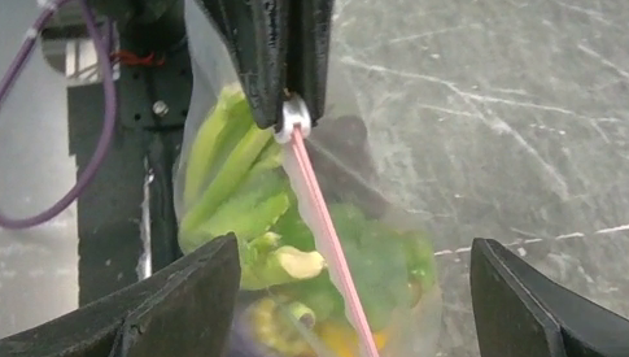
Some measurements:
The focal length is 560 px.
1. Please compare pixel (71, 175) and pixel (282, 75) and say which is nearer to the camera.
pixel (282, 75)
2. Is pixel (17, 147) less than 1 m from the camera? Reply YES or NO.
YES
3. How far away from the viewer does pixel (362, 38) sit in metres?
0.55
